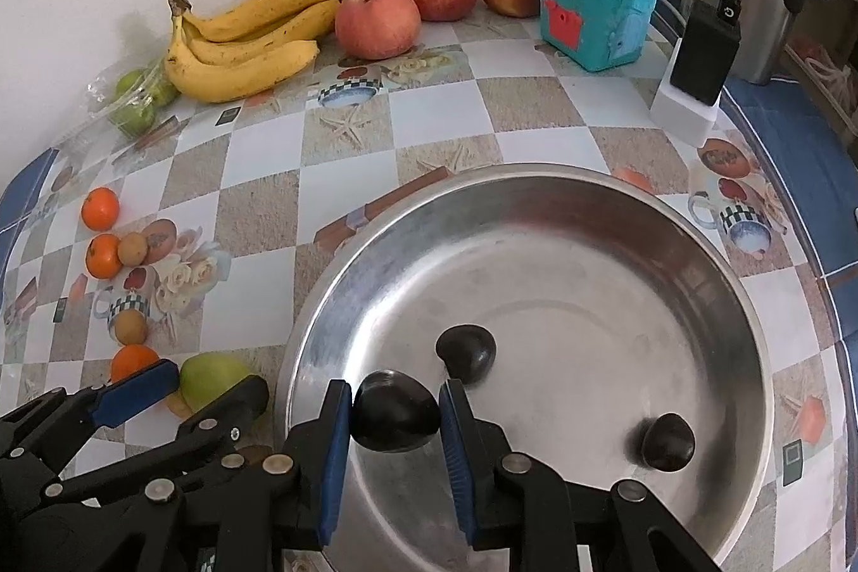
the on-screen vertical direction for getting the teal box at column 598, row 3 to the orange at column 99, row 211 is down
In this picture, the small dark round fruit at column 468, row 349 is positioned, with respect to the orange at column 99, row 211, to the right.
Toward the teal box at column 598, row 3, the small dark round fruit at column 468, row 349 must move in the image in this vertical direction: up.
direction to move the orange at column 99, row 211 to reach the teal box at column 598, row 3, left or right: right
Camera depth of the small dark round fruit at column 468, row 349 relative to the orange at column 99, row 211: closer.
